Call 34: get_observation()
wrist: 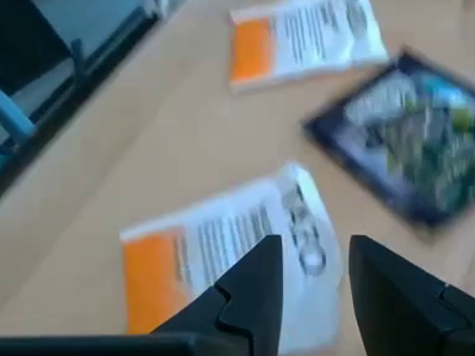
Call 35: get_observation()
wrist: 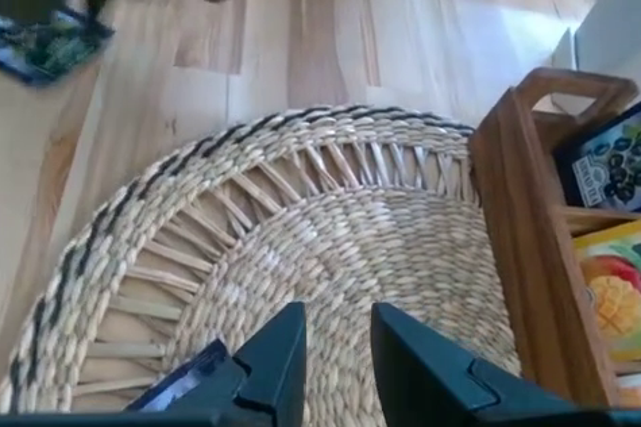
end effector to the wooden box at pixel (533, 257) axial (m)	0.115
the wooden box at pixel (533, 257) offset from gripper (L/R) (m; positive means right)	+0.106
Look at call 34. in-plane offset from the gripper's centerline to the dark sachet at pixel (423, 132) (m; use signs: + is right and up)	[+0.041, +0.021]
